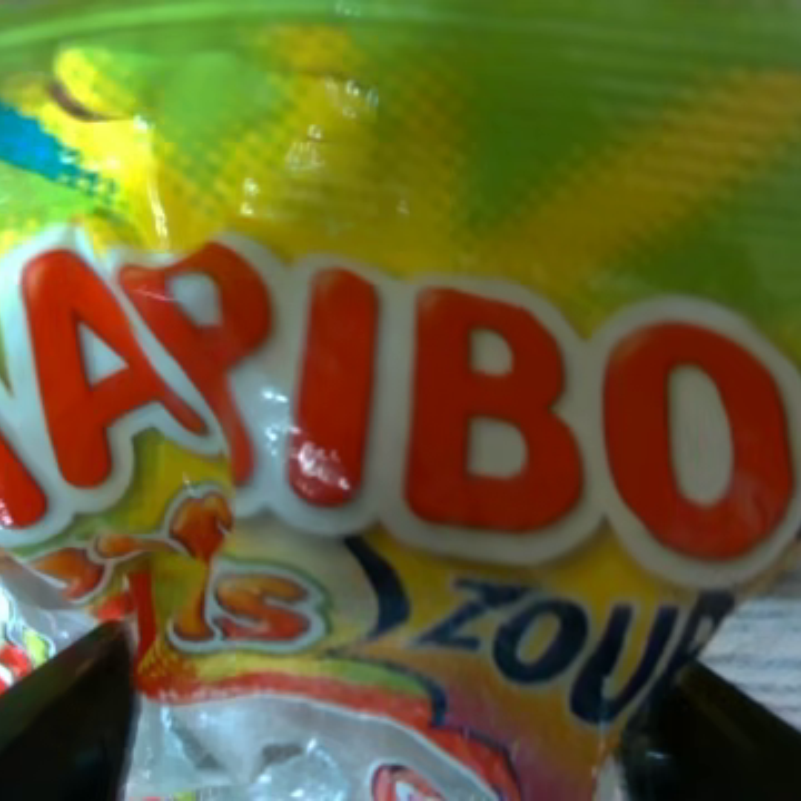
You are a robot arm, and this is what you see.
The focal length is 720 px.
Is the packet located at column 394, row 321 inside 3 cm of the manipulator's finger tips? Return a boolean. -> False
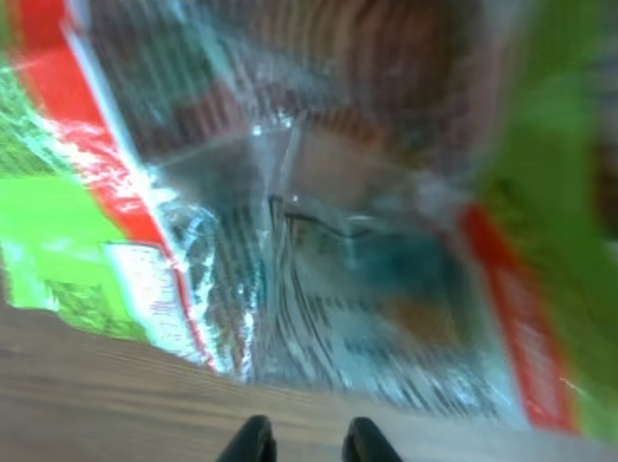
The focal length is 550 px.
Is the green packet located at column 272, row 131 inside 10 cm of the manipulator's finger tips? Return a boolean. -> True
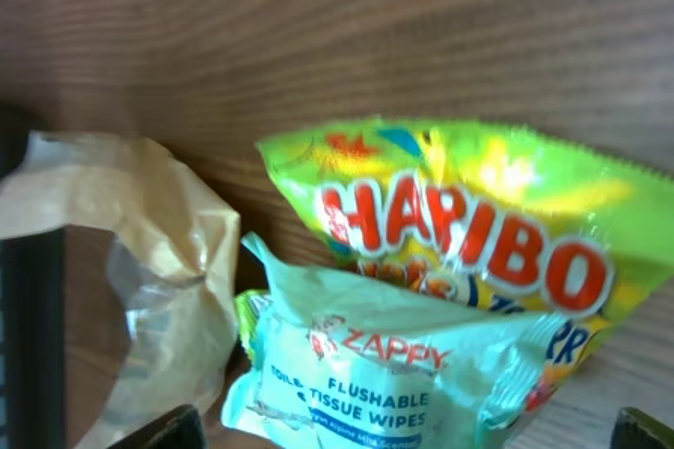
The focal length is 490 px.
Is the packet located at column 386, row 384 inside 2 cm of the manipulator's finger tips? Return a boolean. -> False
